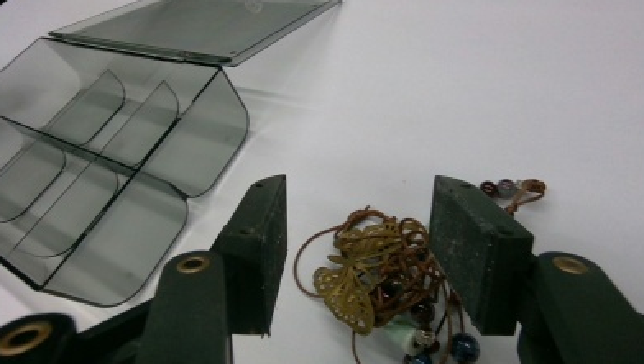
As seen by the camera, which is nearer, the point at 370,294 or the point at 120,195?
the point at 370,294

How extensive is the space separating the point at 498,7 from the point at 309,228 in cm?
17.8

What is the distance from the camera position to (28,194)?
0.771ft

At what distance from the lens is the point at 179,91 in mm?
222

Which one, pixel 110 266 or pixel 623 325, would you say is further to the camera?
pixel 110 266

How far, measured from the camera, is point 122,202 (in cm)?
15.1

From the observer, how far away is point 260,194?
88 millimetres

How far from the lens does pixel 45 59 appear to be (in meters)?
0.263

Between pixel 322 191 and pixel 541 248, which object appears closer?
pixel 541 248

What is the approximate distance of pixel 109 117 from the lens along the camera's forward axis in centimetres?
25.9

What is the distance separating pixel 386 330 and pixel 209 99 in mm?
132

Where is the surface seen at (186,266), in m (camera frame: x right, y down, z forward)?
(-0.025, 0.015, 0.065)

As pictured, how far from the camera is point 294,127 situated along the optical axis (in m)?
0.206

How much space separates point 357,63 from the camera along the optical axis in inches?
8.69

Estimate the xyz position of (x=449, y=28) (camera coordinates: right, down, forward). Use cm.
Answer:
(7.8, -9.4, 21.5)

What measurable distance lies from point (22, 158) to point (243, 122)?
0.597ft

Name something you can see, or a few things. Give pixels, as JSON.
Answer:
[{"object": "corded necklace", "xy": [377, 271]}]

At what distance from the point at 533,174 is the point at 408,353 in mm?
93
